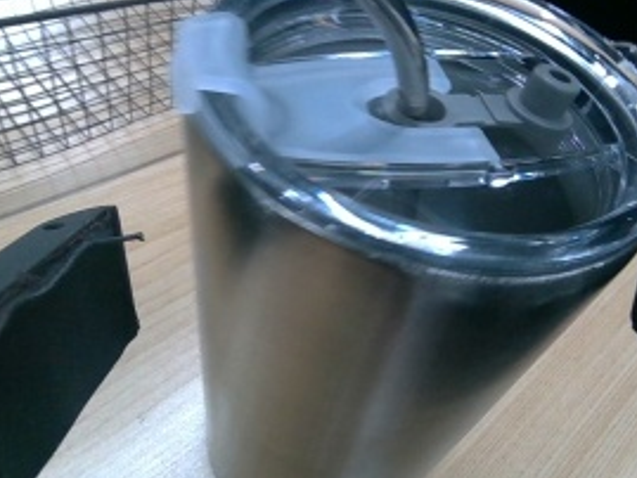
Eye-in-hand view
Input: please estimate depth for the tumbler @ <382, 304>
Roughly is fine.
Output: Approximately 7 centimetres
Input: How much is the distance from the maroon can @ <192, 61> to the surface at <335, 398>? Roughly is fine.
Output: I'd need a view that shows the maroon can, and this one doesn't.
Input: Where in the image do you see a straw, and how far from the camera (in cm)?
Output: <384, 13>, 8 centimetres
